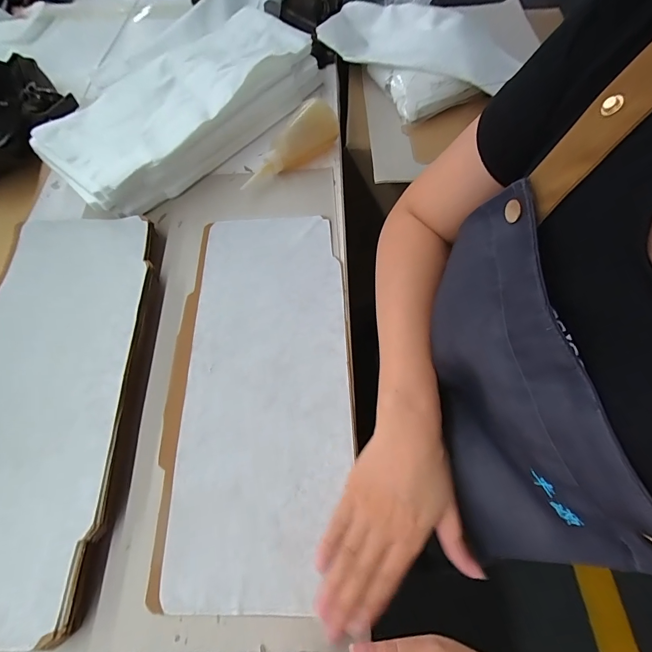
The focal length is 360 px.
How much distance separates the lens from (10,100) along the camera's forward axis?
1.639 ft

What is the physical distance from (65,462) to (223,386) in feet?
0.52

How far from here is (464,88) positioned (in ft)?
1.96

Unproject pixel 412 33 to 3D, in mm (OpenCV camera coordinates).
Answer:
(154, -524, 635)

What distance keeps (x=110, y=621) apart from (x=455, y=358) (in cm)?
36.3

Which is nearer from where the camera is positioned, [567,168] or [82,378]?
[567,168]

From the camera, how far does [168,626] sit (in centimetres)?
30.5

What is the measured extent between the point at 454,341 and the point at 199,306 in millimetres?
291

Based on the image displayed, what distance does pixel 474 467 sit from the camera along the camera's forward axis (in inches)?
12.40

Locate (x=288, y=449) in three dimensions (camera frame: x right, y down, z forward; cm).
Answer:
(-3.8, 12.2, 36.2)

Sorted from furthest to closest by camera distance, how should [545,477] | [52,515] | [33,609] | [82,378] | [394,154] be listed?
[394,154], [82,378], [52,515], [33,609], [545,477]

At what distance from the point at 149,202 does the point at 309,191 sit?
232 mm

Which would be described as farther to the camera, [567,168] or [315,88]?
[315,88]

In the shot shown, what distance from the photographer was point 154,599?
0.31 metres

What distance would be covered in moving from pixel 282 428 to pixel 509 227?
10.60 inches

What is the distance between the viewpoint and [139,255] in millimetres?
436

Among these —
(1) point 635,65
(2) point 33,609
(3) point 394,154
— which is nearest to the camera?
(1) point 635,65

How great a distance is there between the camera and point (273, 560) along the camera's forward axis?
320 millimetres

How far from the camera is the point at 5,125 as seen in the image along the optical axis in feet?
1.66

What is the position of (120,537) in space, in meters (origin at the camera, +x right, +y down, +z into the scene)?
(-0.189, 0.193, 0.330)

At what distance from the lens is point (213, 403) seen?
37.4 centimetres

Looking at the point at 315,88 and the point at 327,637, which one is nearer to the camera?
the point at 327,637

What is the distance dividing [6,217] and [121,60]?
15.12 inches
